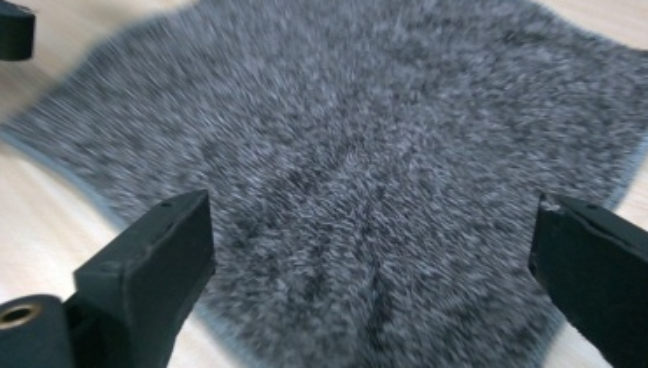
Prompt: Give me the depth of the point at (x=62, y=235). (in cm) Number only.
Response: 16.7

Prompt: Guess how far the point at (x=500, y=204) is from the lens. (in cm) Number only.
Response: 16.4

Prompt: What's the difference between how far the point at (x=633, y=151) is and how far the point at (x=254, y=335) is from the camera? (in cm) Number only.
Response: 3.7

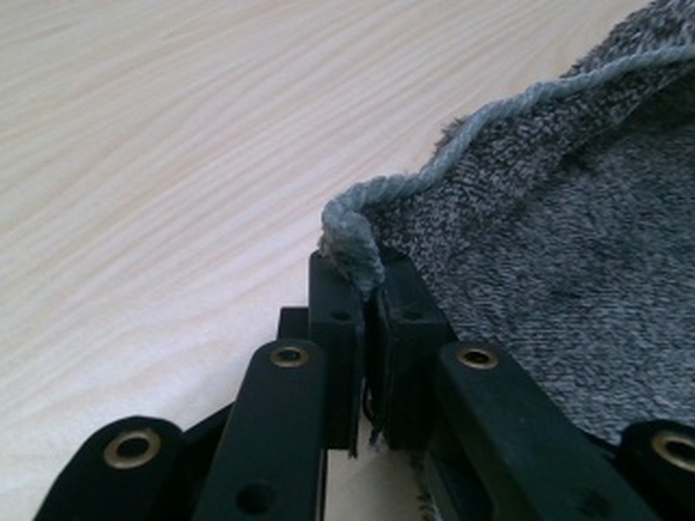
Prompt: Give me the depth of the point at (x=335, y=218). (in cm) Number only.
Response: 10.3

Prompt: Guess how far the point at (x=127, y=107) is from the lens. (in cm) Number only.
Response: 24.3

